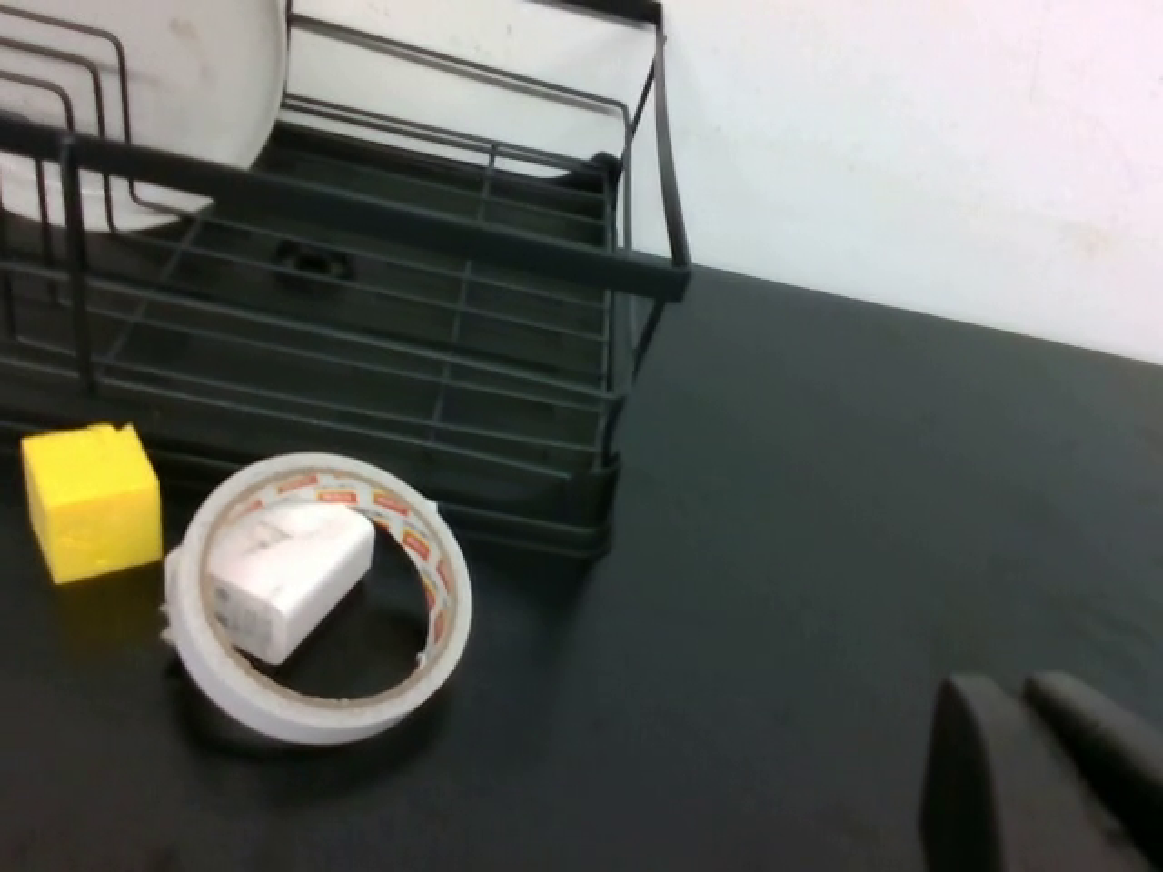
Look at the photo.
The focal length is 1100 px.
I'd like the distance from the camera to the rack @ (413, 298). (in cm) 54.4 cm
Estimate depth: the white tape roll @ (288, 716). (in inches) 13.2 in
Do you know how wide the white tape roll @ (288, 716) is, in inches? 3.8 in
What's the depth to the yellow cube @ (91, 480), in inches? 14.8 in
